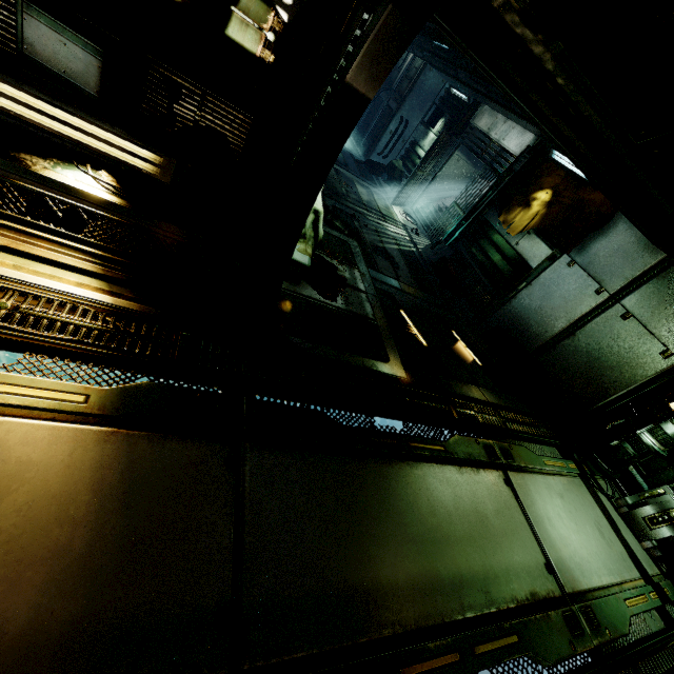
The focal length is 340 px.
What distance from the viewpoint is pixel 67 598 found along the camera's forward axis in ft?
5.62

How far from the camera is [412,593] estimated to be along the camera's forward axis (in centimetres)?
271

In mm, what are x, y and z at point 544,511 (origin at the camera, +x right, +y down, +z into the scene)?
(2717, 2277, 4402)

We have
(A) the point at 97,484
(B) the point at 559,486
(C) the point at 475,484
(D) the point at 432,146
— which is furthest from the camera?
(D) the point at 432,146

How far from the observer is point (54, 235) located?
296cm

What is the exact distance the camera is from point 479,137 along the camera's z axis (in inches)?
468

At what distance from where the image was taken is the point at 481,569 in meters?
3.24

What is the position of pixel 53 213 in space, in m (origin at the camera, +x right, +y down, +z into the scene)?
(-4.21, -1.83, 5.00)

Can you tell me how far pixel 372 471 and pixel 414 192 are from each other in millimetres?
12869

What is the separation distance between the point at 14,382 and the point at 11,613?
1.27 metres

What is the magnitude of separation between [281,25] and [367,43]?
213 centimetres

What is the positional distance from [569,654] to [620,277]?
693 centimetres

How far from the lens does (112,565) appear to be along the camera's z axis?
6.16 feet

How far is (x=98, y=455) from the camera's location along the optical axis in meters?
2.18

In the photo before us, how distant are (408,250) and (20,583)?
10542mm

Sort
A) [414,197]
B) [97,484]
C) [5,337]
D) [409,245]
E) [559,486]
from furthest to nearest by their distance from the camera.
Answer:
[414,197] → [409,245] → [559,486] → [5,337] → [97,484]

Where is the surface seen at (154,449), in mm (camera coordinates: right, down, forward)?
(-1289, 791, 2377)

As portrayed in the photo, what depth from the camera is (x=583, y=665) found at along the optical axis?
322cm

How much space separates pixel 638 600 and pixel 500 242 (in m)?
8.46

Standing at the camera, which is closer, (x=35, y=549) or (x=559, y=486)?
(x=35, y=549)

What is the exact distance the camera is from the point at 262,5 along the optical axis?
3.64 meters

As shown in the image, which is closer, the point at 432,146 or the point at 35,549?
the point at 35,549

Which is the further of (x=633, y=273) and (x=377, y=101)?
(x=377, y=101)
